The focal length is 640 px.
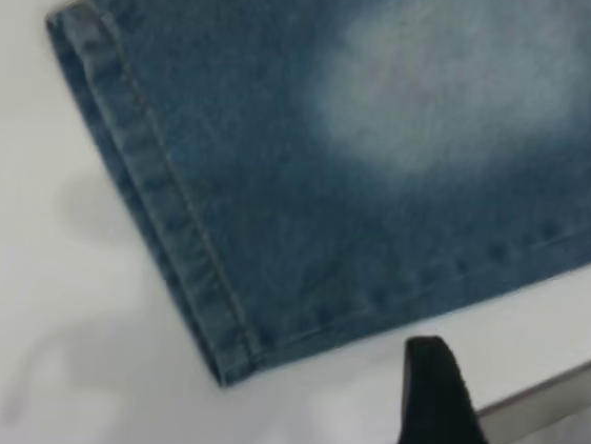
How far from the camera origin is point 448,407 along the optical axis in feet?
0.32

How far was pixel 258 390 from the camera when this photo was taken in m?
0.26

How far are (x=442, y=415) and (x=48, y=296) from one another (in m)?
0.21

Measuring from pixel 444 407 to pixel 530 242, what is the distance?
7.29 inches

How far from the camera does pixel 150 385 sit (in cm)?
26.3

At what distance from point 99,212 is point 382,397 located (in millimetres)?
138

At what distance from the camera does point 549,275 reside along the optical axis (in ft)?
0.88

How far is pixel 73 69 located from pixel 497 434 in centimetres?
22.9

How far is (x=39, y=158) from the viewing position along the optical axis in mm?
266

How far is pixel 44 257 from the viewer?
0.868 feet

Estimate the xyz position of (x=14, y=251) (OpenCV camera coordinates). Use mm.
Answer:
(-114, 12, 265)

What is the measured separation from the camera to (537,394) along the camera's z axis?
268mm

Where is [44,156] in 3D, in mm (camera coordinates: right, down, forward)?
(-101, -27, 266)

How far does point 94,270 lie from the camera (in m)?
0.26

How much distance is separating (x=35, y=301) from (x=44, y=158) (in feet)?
0.19

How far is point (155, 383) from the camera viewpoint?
10.37 inches

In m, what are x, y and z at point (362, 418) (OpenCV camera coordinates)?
(0.027, 0.081, 0.263)

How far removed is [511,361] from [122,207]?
17.3cm
